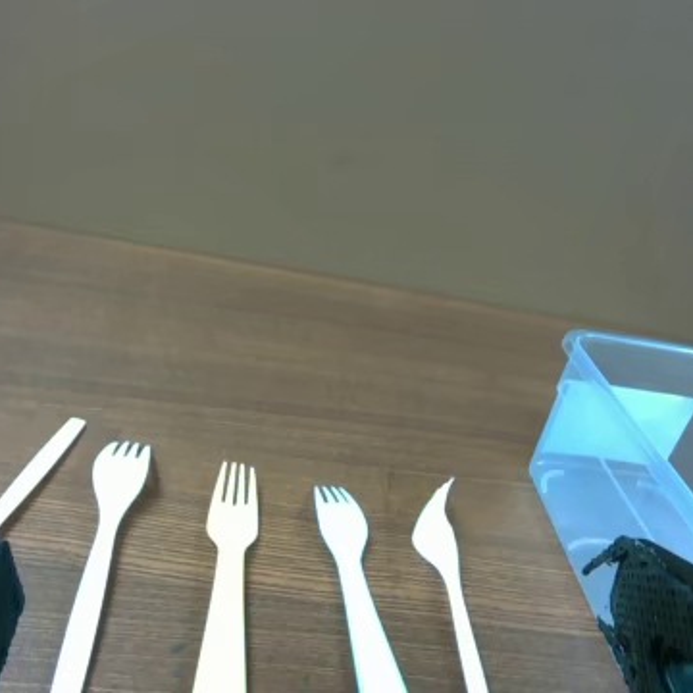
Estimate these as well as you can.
how much do we shift the wrist sideways to center the fingers on the narrow handle @ (222,661)
Answer in mm. Answer in JSON. Positive means right.
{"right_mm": -39}

Up or down from the gripper's aim in the wrist cam: how far to the narrow handle @ (222,661) in mm? Answer in JSON. Count down as positive.
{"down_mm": 158}

Distance of the narrow handle @ (222,661) from the lens in mm? Answer in JSON.
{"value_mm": 258}

